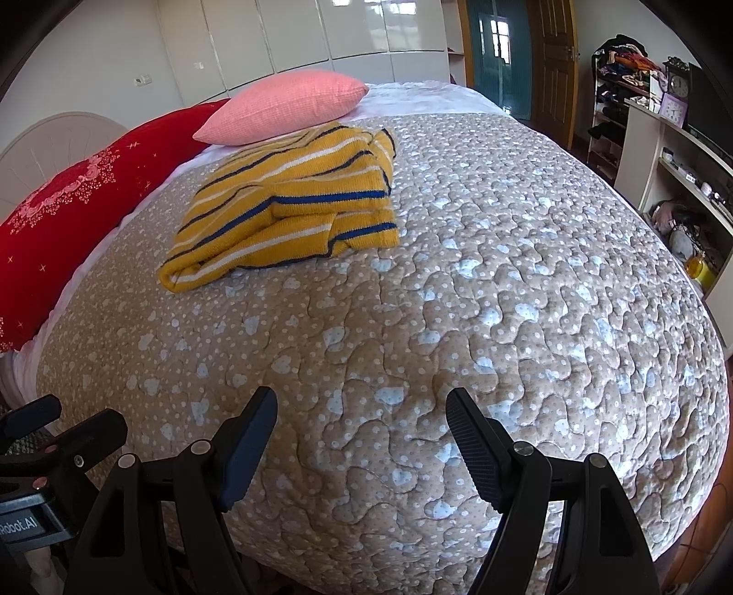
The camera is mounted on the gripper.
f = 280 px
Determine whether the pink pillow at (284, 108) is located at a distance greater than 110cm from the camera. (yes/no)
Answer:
no
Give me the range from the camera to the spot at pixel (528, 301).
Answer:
14.6cm
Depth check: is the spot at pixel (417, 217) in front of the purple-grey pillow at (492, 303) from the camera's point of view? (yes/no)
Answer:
can't see any purple-grey pillow
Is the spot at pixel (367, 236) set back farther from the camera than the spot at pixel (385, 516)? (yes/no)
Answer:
yes
